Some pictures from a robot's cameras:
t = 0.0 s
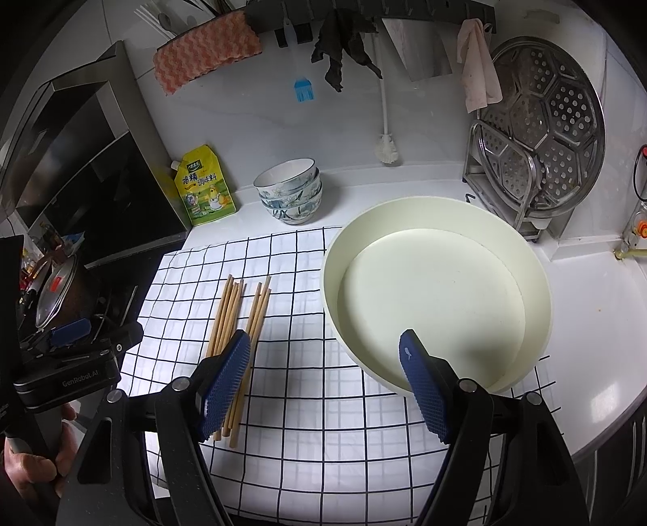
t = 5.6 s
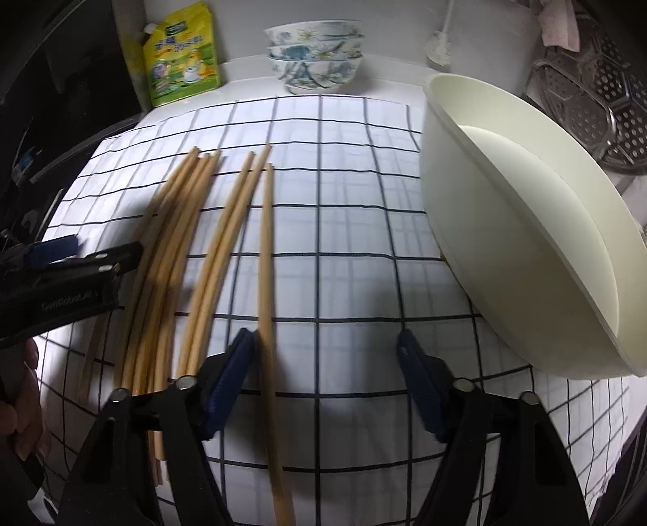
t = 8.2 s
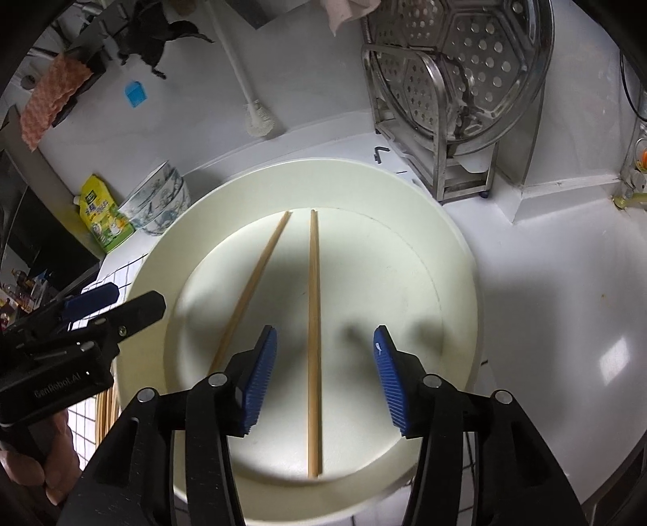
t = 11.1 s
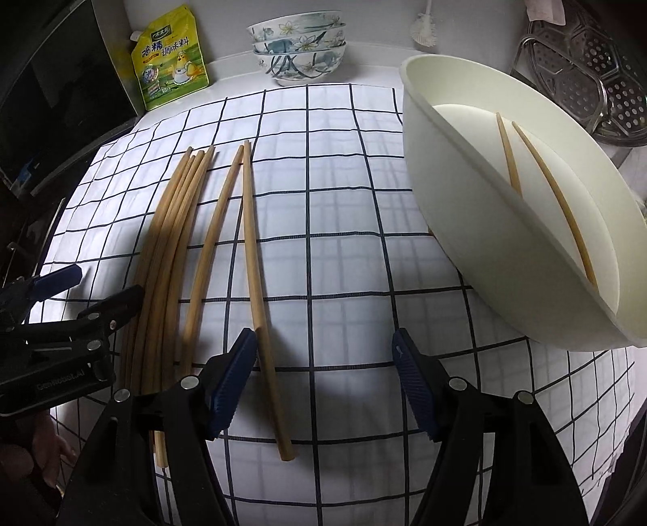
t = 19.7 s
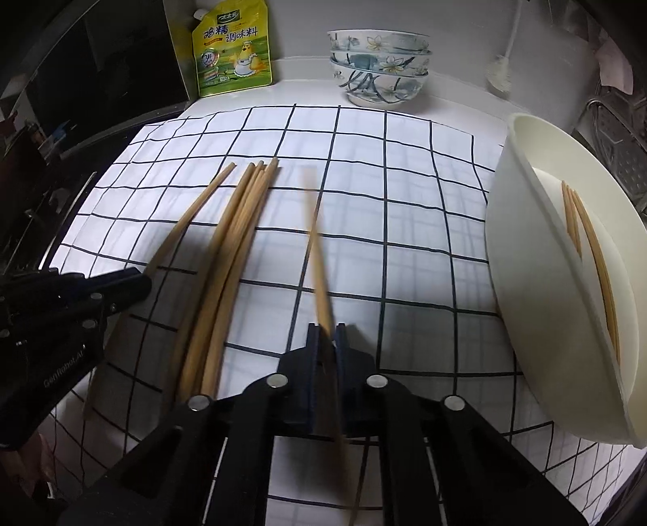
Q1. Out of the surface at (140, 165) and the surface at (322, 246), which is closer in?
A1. surface at (322, 246)

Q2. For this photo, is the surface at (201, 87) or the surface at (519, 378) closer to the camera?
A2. surface at (519, 378)

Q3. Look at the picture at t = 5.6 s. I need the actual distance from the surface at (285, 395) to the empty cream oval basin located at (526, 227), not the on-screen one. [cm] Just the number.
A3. 12

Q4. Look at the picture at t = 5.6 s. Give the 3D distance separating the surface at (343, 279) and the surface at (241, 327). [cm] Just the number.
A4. 6

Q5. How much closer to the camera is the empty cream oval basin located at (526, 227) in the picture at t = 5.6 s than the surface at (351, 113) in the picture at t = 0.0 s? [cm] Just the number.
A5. 34

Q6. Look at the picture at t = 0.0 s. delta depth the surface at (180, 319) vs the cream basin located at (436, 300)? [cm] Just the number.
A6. 8

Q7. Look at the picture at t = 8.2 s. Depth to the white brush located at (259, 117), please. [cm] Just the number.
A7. 33

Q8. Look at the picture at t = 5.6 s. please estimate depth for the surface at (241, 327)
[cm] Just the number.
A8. 12

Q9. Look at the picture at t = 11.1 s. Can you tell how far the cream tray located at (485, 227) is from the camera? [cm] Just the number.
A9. 9

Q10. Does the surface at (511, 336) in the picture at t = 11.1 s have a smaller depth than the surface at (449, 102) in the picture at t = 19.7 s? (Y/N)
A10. Y.

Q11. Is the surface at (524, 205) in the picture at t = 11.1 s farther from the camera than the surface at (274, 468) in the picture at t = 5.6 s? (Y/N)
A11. N.

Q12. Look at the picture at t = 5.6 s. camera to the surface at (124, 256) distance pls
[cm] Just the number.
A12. 12

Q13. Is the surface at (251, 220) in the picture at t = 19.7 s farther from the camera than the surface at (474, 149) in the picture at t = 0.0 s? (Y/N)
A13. N.

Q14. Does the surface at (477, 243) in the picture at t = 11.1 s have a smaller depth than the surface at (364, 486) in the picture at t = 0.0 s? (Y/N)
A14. Y.

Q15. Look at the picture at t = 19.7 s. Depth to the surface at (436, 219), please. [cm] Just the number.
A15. 16

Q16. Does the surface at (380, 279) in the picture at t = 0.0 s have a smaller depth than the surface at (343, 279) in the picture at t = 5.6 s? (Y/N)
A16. N.

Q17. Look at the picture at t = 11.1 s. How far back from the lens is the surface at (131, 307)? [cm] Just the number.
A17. 12

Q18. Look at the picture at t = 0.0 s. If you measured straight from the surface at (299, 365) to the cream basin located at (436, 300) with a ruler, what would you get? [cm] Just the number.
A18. 19

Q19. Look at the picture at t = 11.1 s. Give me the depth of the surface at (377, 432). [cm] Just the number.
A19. 11

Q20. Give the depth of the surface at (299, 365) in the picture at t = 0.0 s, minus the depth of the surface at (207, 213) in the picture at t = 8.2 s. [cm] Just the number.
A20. 5

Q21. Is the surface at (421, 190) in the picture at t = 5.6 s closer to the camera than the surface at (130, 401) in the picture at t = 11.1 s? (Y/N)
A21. N.

